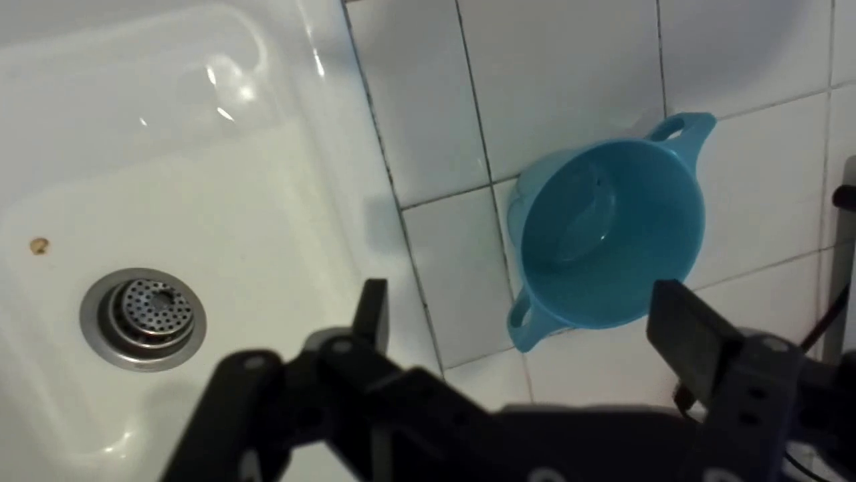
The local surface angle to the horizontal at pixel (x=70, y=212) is 3 deg.
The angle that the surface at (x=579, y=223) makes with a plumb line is 85 deg.
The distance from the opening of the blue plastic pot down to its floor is 6 centimeters.
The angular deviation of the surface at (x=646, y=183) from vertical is 11 deg.
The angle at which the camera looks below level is 69 deg.
